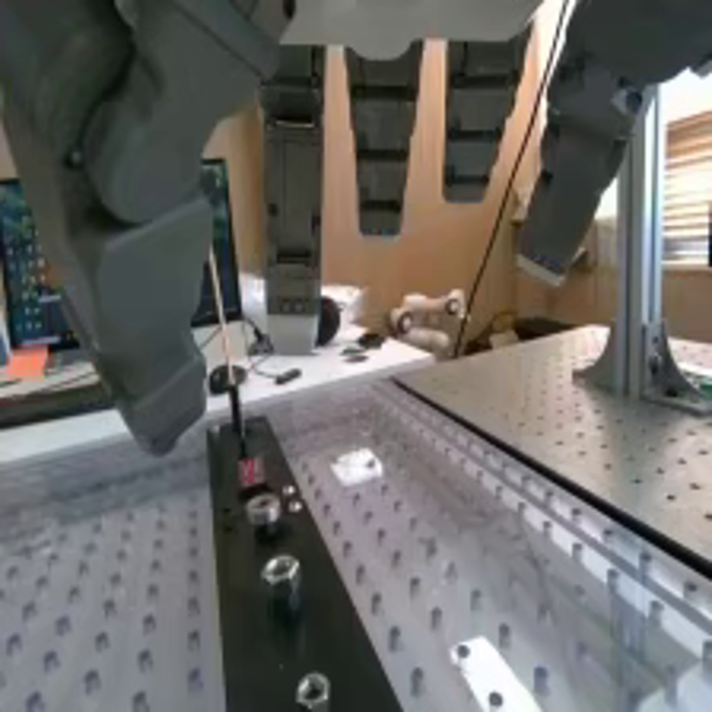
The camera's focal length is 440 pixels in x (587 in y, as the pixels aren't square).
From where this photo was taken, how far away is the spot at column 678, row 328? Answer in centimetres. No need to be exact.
253 cm
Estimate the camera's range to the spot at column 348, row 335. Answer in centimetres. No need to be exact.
129 cm
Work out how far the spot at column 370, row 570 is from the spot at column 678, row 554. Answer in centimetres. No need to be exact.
18 cm
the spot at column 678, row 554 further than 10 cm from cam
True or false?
true
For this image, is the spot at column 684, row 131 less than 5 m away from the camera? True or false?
true
